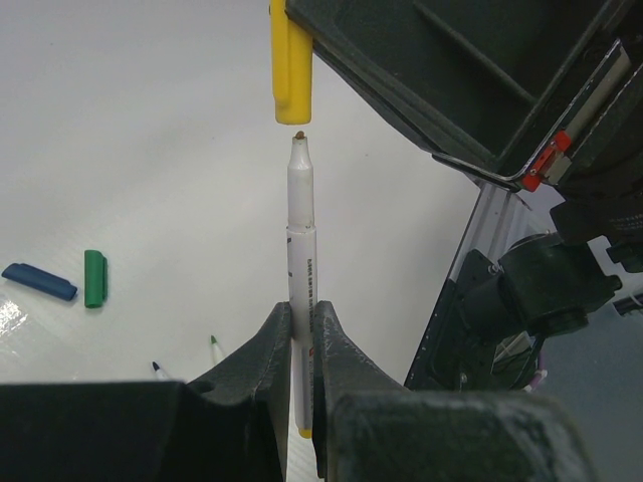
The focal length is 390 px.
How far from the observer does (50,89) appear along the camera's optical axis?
1.098 feet

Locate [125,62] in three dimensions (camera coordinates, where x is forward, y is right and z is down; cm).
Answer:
(38.8, -20.2, -18.2)

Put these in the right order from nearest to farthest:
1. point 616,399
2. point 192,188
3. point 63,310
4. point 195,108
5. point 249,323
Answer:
point 63,310, point 249,323, point 192,188, point 195,108, point 616,399

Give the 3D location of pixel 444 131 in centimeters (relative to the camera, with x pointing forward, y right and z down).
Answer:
(11.9, 3.6, -3.5)

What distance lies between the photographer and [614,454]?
469 mm

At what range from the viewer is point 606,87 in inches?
4.64

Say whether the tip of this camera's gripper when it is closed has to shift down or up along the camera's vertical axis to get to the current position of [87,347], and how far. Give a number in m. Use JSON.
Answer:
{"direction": "down", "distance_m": 0.044}

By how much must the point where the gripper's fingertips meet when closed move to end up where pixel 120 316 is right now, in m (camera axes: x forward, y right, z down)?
(0.129, -0.140, 0.027)

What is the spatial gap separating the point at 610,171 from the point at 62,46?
444 millimetres

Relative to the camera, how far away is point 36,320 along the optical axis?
252 mm

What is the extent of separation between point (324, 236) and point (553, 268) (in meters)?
0.21

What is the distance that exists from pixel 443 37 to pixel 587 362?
0.58m

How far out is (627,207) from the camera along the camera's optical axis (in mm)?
178

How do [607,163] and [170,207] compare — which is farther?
[170,207]

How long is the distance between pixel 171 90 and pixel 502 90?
370 millimetres

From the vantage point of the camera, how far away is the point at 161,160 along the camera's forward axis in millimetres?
356

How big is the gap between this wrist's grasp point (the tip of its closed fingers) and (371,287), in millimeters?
263

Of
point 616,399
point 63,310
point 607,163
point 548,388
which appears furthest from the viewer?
point 616,399

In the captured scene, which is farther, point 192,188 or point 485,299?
point 485,299

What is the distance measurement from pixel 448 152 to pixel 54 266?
27.7 cm

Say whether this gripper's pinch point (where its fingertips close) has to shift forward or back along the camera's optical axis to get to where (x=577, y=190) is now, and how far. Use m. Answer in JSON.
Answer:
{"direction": "forward", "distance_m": 0.027}

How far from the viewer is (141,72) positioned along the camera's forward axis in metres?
0.39

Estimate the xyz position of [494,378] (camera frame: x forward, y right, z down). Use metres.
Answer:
(0.422, 0.183, 0.145)

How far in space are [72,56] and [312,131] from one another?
0.25 meters

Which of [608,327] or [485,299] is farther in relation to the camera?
[608,327]

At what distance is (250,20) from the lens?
0.53m

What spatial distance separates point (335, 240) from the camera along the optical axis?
1.354 feet
